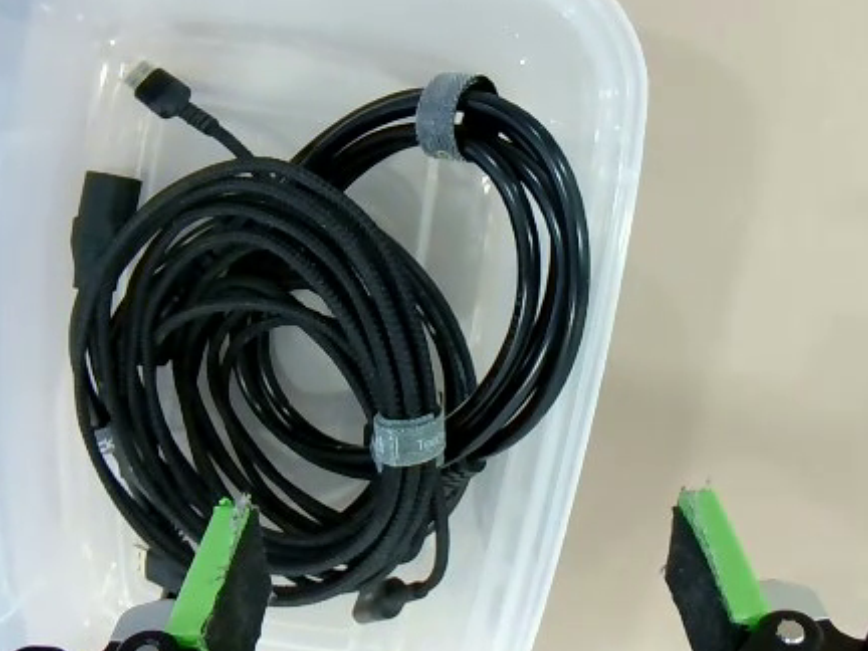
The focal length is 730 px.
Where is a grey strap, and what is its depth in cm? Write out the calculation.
Location: (404, 443)
Endpoints: (370, 443), (444, 438)
Span in the image = sqrt((444 - 370)**2 + (443 - 438)**2) = 74 px
Physical span ~ 2.1 cm
Distance = focal length * physical span / span in the image = 730 * 2.1 / 74 = 20.7 cm
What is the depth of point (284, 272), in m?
0.234
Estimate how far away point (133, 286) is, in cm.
23.1
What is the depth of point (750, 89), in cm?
27.8
